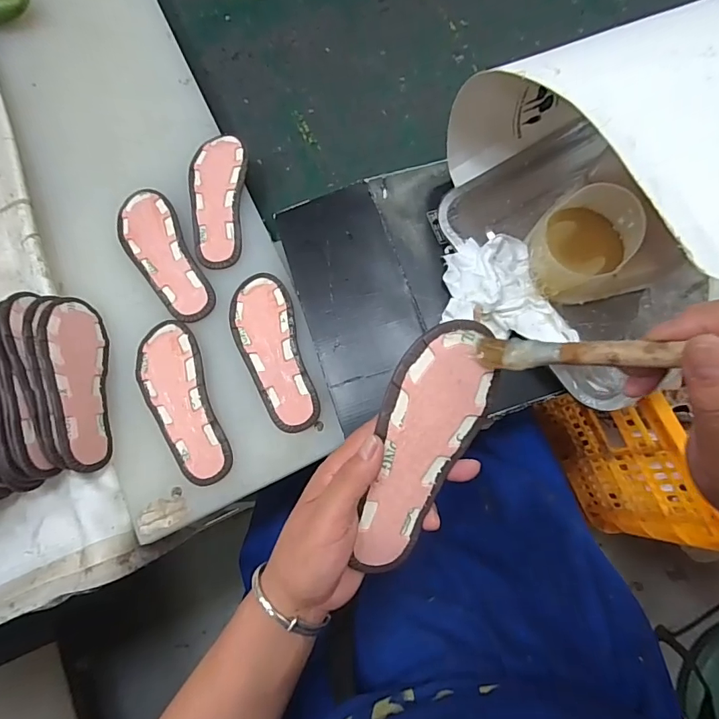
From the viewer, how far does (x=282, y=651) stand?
291 millimetres

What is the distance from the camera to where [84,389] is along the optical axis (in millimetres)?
457

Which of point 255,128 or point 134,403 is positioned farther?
point 255,128

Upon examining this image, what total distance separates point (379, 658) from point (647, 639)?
0.766 feet

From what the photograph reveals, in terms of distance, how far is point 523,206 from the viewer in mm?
537

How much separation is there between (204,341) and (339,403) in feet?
0.521

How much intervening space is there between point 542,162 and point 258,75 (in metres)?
0.418

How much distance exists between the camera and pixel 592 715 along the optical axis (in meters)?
0.278

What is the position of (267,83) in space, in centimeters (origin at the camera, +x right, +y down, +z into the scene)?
(-13.1, -39.5, 65.6)

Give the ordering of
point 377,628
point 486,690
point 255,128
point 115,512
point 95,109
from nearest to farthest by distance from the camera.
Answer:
point 486,690, point 377,628, point 115,512, point 95,109, point 255,128

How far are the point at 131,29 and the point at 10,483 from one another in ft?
1.925

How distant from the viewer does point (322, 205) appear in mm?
538

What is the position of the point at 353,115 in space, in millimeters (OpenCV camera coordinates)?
(-9, -342, 640)

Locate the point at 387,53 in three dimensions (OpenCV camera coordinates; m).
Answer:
(0.041, -0.454, 0.679)

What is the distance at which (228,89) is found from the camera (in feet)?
2.123

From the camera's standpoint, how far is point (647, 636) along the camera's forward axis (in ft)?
1.290

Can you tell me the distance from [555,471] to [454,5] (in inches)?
27.62

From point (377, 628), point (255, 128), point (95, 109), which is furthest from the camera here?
point (255, 128)

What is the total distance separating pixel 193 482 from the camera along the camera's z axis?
0.456 m

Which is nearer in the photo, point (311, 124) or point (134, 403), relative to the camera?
point (134, 403)

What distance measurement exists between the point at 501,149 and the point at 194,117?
38.4 centimetres

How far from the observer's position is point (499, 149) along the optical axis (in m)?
0.548

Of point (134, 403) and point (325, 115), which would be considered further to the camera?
point (325, 115)
